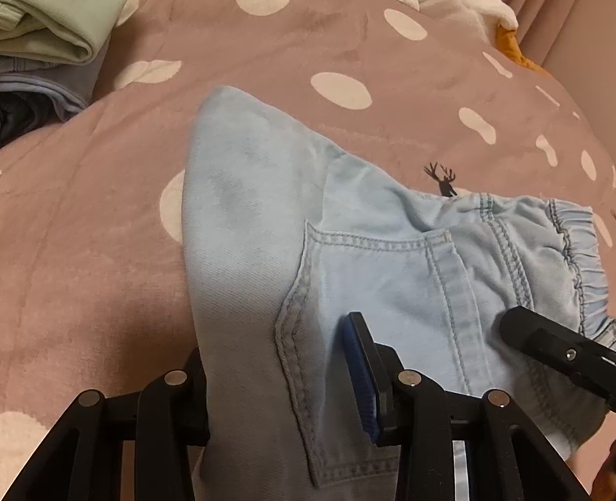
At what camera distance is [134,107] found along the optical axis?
0.595ft

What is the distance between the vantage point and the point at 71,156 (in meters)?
0.15

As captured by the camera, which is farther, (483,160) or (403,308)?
(483,160)

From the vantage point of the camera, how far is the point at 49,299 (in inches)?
4.14

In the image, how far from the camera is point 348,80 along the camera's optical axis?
0.28m

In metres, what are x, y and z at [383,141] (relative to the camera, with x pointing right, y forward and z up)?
(0.063, 0.240, 0.090)

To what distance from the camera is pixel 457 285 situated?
0.427 feet

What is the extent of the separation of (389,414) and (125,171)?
0.18 m

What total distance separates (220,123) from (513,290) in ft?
0.48

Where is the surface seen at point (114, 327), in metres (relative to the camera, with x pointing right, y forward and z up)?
(-0.084, 0.111, -0.034)

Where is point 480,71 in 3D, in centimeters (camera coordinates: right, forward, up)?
(25.9, 34.4, 26.1)

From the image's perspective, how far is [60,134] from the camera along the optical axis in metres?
0.15

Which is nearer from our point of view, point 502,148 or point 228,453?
point 228,453

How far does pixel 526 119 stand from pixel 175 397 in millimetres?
557

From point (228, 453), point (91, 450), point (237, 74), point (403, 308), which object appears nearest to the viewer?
point (91, 450)

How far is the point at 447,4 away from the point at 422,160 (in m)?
0.45

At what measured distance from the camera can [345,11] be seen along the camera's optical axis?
11.20 inches

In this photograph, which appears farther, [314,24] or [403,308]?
[314,24]

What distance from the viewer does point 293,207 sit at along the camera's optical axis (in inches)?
4.34

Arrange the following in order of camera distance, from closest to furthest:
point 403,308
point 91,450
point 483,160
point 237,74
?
point 91,450 < point 403,308 < point 237,74 < point 483,160

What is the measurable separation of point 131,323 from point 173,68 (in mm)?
223

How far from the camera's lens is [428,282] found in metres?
0.13

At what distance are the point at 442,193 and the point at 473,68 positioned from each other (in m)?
0.28
